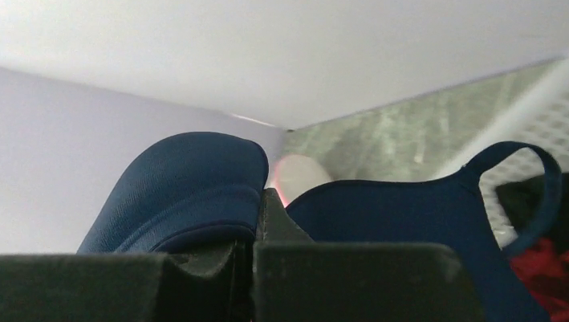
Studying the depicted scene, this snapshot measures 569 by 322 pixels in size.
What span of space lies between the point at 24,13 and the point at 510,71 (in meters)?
0.630

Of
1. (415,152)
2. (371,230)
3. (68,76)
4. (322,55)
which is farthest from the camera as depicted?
(68,76)

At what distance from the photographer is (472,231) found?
206mm

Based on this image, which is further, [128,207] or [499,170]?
[499,170]

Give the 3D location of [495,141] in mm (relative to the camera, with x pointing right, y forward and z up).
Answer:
(164, 273, 15)

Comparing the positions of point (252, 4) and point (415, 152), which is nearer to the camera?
point (252, 4)

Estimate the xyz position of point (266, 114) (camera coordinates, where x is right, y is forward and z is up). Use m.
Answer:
(-0.043, 0.838, 0.112)

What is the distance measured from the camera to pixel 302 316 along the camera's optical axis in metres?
0.030

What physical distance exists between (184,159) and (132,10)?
0.365 metres

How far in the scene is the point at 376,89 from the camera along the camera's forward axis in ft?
1.708

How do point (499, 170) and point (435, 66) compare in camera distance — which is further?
point (435, 66)

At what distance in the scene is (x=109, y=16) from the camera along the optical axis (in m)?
0.438

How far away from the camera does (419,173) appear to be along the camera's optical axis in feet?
1.571

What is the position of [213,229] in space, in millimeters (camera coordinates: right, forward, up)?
(-19, 92, -18)

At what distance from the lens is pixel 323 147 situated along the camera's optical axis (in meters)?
0.737

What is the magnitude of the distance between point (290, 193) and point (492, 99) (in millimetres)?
303

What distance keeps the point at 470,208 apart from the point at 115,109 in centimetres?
81.1

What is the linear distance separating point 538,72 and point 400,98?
20.1 cm

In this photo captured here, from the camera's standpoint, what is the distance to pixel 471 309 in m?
0.031

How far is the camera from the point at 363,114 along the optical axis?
62.3 cm

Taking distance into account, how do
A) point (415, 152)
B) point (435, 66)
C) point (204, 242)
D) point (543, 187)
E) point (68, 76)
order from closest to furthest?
1. point (204, 242)
2. point (543, 187)
3. point (435, 66)
4. point (415, 152)
5. point (68, 76)

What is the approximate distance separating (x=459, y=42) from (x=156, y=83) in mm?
589

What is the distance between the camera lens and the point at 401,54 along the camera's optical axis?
0.397m
